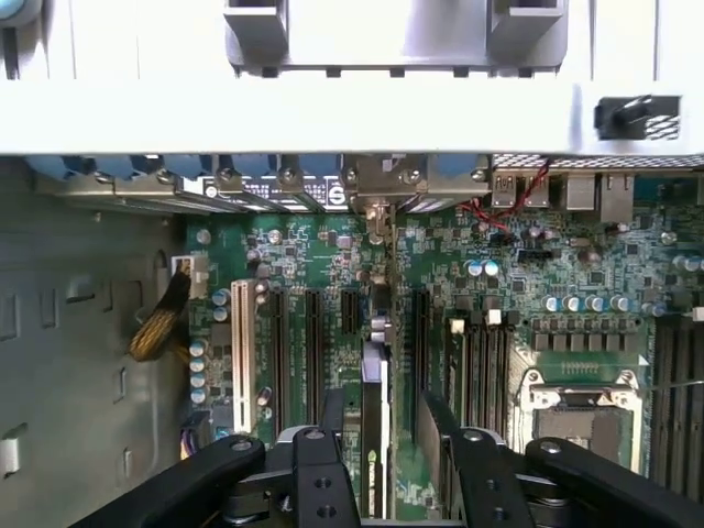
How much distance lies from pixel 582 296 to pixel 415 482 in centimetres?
14.9

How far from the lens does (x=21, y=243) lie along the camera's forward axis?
138mm

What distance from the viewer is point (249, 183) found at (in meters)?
0.15

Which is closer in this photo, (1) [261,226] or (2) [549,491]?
(2) [549,491]

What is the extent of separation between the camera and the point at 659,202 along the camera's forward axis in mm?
248

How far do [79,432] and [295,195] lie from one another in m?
0.13

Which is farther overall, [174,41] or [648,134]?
[174,41]

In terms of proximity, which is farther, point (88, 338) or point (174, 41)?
point (174, 41)

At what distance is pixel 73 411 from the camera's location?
0.16m

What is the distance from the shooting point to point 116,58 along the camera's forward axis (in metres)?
0.26

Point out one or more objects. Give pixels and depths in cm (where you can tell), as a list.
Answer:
- gpu [373, 396]
- green motherboard [549, 265]: 25.0 cm

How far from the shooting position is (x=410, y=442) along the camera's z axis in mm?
258

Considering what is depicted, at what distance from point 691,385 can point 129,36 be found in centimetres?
39.8

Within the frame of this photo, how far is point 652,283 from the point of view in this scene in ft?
0.82

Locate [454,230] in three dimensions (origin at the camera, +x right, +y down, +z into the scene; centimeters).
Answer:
(6.0, -2.2, 24.9)

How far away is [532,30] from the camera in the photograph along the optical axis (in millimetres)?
235

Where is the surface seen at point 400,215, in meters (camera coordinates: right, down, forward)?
(0.028, -0.031, 0.248)

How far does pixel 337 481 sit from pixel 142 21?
29.1 centimetres
